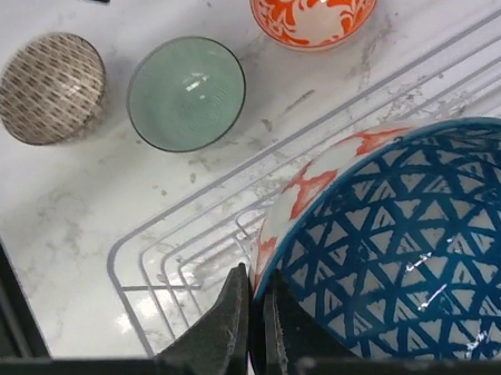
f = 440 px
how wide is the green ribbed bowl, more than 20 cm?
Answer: No.
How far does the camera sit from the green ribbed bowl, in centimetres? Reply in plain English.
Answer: The green ribbed bowl sits 43.8 cm from the camera.
